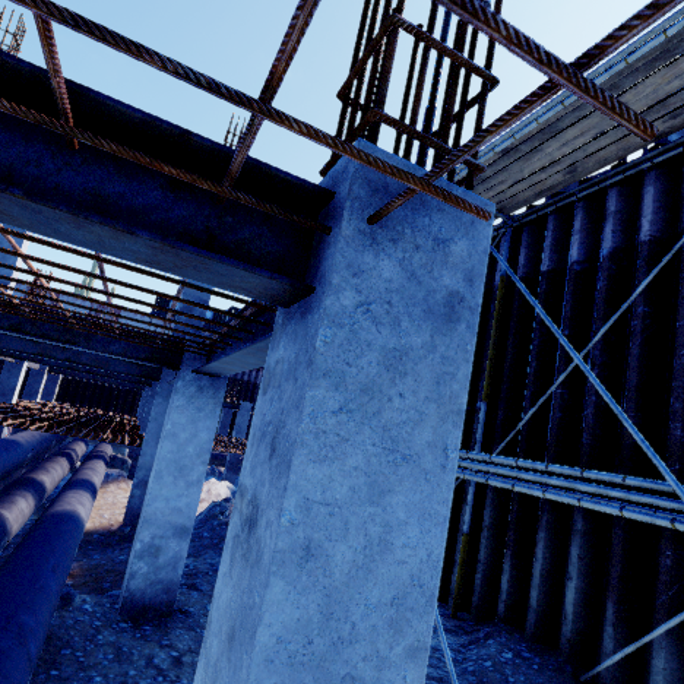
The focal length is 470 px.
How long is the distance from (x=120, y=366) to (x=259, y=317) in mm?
8069

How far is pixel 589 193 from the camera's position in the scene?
6.52 meters

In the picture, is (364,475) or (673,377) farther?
(673,377)

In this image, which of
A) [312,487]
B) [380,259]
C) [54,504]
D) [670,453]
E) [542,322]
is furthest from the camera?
[54,504]

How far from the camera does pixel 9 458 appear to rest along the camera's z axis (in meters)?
7.79

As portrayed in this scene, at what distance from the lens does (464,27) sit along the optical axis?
1951mm

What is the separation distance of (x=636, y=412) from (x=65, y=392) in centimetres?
3402

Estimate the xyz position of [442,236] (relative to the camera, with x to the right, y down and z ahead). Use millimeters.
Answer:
(367, -382, 1706)

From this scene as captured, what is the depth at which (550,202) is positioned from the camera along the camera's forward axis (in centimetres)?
694

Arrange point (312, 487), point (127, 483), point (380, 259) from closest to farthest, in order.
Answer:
1. point (312, 487)
2. point (380, 259)
3. point (127, 483)

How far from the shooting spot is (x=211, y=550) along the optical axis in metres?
8.96

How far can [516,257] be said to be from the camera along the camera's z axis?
7693 mm

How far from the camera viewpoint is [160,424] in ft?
34.4

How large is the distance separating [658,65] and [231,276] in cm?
509

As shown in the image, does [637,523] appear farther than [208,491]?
No

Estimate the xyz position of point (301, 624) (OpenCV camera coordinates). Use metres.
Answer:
(-0.12, 0.83, 1.35)

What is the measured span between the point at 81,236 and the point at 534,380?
6132mm

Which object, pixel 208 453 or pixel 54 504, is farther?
pixel 54 504

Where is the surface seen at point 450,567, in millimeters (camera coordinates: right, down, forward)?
(1718, 3548, 7140)

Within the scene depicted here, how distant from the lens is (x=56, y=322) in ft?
19.0

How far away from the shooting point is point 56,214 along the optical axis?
4.51ft

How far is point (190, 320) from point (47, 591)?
23.7ft

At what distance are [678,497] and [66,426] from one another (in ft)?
41.6
